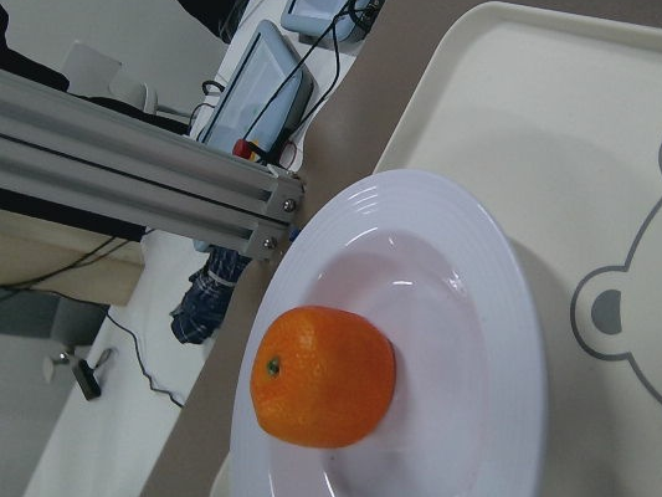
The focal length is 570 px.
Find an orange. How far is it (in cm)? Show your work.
Position in the image: (324, 363)
Endpoints: (254, 364), (393, 392)
Span in pixels = √((393 - 254)² + (392 - 364)²) = 142 px
Physical span ≈ 7.3 cm
Distance = focal length · physical span / span in pixels = 570 · 7.3 / 142 = 29.3 cm
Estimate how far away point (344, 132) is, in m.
0.42
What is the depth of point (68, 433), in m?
1.11
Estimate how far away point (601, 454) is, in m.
0.20
